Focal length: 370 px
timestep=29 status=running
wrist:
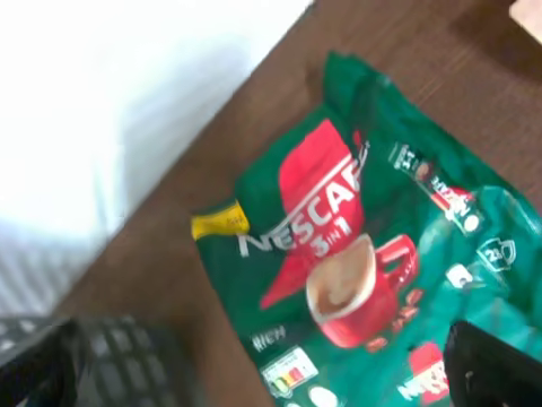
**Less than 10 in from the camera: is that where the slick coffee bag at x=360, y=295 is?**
yes

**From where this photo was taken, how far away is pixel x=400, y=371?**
8.5 in, roughly.

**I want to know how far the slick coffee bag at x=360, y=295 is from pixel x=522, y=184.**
I'd say 5.3 in.

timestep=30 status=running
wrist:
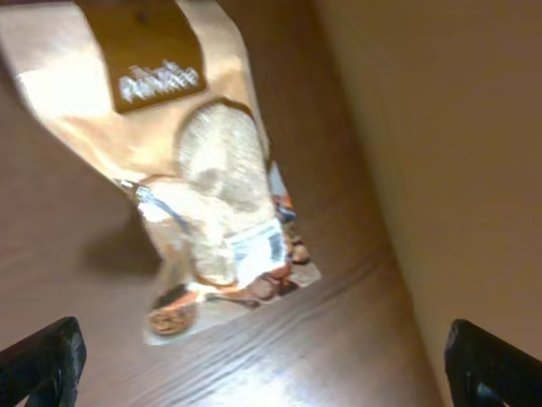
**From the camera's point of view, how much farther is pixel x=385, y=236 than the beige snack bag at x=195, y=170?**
4.5 in farther.

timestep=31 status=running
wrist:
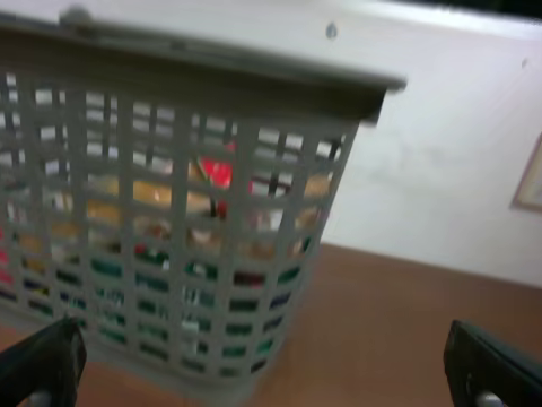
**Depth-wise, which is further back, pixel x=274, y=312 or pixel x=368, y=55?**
My answer is pixel x=368, y=55.

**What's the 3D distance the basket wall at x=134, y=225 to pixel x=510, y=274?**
My estimate is 25.1 in.

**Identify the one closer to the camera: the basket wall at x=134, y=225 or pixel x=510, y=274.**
The basket wall at x=134, y=225 is closer.

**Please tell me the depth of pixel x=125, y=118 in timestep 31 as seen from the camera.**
Somewhere near 8.0 in.

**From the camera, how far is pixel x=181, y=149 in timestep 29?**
Approximately 15.8 in.

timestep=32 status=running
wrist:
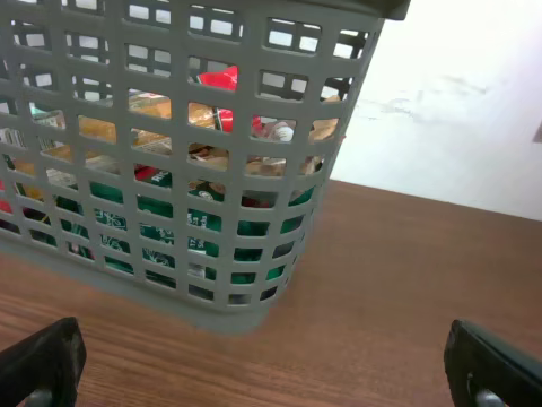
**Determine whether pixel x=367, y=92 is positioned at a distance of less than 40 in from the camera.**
yes

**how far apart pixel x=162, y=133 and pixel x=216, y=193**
~2.0 in

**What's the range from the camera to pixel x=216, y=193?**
Close to 9.1 in.

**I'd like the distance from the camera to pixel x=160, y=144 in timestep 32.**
The depth is 8.6 in.

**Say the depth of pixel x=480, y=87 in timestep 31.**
Around 20.9 in.

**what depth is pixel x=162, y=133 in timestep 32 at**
About 8.0 in.

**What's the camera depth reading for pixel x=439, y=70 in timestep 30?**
Roughly 10.5 in.

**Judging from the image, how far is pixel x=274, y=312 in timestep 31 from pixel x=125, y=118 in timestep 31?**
About 6.4 in apart.

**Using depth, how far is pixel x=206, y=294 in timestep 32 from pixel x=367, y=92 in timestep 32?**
~16.1 in

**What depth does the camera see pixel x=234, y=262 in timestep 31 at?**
I'd estimate 8.9 in.

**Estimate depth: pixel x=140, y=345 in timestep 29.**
It's roughly 13.0 in from the lens.

